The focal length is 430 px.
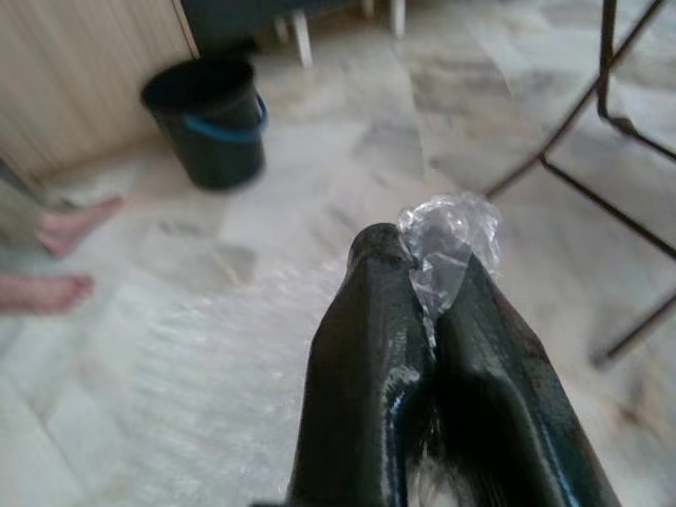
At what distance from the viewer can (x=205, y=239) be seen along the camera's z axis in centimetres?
108.2

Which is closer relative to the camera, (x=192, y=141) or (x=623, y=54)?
(x=623, y=54)

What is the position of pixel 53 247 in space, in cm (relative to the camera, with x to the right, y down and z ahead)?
(-71.1, 0.1, 106.8)

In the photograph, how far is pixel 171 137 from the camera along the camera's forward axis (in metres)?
1.038

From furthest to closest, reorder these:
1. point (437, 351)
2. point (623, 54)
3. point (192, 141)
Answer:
1. point (192, 141)
2. point (623, 54)
3. point (437, 351)

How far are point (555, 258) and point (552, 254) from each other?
12 mm

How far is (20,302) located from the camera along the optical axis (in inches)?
38.61

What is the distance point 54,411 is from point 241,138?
71.1 centimetres

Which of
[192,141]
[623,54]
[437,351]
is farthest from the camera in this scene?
[192,141]

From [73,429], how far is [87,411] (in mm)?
38

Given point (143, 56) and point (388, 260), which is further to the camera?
point (143, 56)

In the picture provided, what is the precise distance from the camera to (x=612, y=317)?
2.897 feet

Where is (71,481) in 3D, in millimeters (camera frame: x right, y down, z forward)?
(-497, 437, 797)

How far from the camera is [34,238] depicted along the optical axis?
103.6cm

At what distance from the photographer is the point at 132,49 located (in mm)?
1081

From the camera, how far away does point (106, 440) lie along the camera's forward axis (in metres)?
0.823

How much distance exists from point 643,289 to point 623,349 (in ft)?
0.579

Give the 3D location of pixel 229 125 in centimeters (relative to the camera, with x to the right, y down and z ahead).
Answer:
(-25.4, -28.8, 101.0)

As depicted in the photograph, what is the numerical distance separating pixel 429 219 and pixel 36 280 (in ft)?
3.829

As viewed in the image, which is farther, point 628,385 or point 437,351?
point 628,385

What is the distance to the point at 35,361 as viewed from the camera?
0.925 meters

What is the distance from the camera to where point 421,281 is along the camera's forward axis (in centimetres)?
7.0

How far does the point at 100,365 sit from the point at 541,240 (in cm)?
101.6
